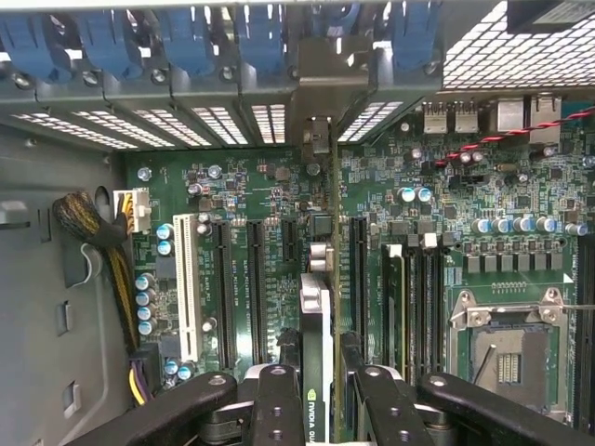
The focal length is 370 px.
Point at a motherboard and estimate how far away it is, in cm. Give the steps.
Pixel: (459, 251)
Endpoints: (134, 251), (577, 272)
Size in the image = √((577 − 134)² + (272 − 251)²) = 443 px
Actual size ≈ 27.6 cm
Depth = focal length × actual size / size in the image = 370 × 27.6 / 443 = 23.1 cm
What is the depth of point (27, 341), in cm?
14.2
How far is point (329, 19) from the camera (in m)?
0.10
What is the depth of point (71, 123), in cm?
13.4
